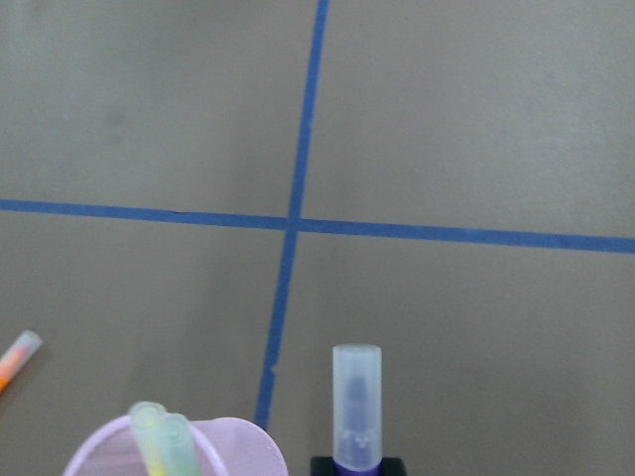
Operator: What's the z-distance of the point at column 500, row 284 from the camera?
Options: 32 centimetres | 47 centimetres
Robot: 32 centimetres
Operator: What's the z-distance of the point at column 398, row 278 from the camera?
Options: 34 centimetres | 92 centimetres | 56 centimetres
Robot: 34 centimetres
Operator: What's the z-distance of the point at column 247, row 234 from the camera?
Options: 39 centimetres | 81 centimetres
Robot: 39 centimetres
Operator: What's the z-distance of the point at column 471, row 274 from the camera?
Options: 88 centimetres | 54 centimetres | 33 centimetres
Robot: 33 centimetres
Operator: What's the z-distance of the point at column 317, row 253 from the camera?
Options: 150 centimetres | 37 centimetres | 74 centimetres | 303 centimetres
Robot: 37 centimetres
